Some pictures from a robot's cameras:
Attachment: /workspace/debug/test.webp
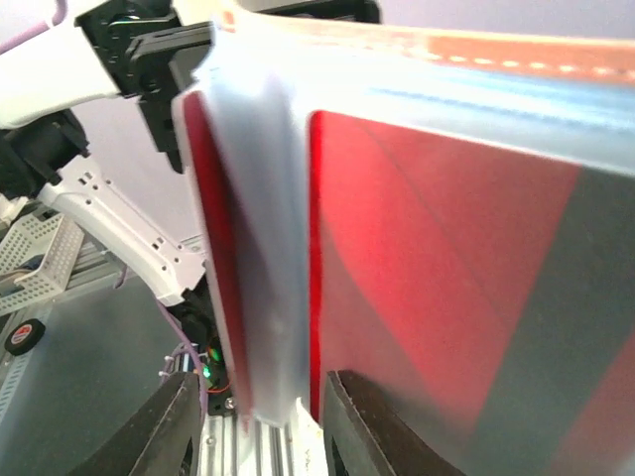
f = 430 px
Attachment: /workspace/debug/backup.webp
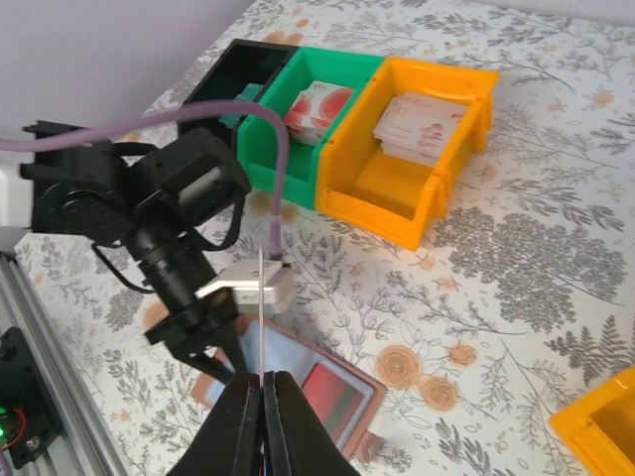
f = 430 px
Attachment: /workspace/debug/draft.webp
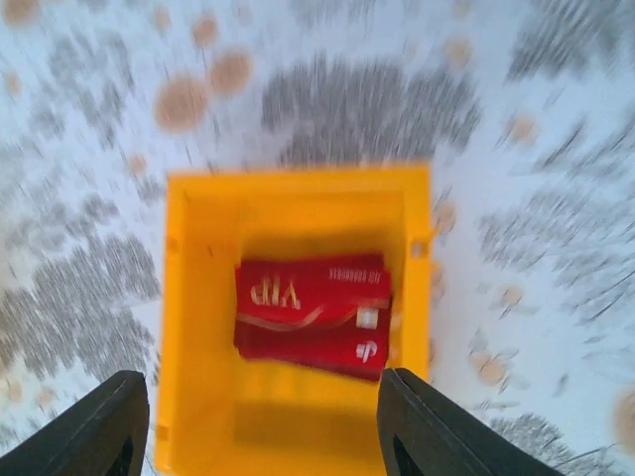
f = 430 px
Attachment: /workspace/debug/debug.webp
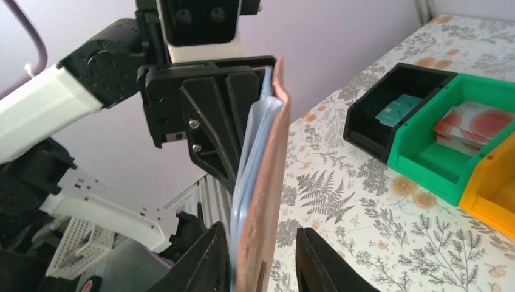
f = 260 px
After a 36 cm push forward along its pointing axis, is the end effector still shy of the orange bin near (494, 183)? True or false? False
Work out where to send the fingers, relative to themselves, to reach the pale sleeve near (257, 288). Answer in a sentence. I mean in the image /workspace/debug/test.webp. To touch the pale sleeve near (257, 288), the robot must shift its gripper 0.3 cm left, 1.7 cm up and 1.8 cm forward.
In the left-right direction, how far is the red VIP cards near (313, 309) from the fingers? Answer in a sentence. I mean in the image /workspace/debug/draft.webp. To be in line with the red VIP cards near (313, 309), the fingertips should slide 2.5 cm right.
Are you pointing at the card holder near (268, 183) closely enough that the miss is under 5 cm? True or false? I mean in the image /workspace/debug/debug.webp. True
